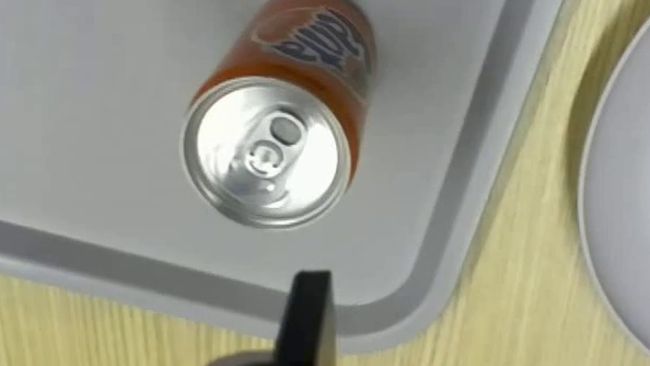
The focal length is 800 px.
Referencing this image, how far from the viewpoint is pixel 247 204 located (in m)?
0.264

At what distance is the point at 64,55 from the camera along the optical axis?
364 millimetres

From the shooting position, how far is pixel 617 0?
0.322 metres

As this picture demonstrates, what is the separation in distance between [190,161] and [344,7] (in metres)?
0.104

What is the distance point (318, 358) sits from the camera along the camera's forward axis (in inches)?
4.96

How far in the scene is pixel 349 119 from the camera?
0.839ft

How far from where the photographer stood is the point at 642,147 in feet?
1.129

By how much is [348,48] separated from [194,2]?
0.087 m

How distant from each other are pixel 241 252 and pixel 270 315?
0.035 m

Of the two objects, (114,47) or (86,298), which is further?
(86,298)

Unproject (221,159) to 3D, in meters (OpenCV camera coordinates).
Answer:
(-0.032, -0.007, 0.258)

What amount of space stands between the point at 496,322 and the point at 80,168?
0.218 metres

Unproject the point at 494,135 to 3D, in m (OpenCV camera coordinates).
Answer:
(0.073, -0.020, 0.337)

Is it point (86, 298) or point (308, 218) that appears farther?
point (86, 298)

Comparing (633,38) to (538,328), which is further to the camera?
(538,328)

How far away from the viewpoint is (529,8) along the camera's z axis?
0.313 m

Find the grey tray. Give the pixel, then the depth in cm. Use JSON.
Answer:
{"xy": [20, 64], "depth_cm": 36.9}

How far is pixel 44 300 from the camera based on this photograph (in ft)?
1.420
